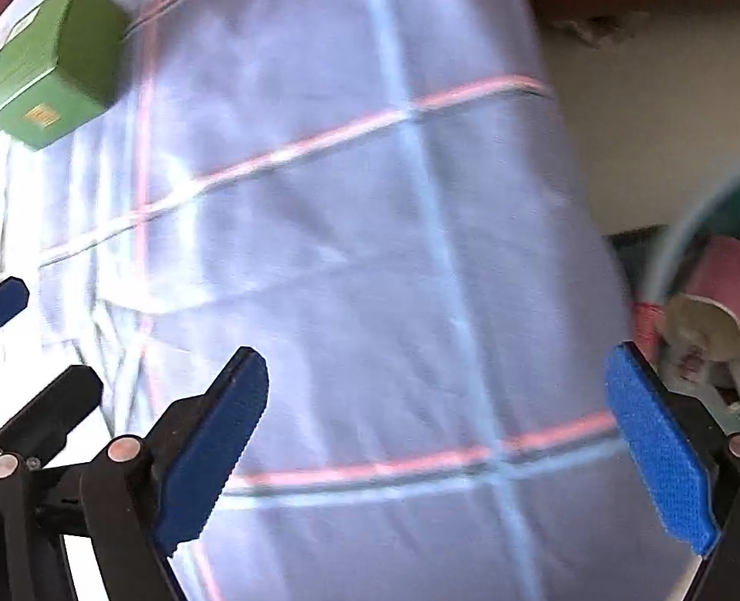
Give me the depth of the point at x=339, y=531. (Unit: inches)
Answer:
7.5 in
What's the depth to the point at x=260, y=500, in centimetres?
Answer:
20.3 cm
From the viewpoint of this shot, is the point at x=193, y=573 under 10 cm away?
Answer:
no
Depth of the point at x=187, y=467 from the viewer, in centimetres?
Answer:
8.1 cm
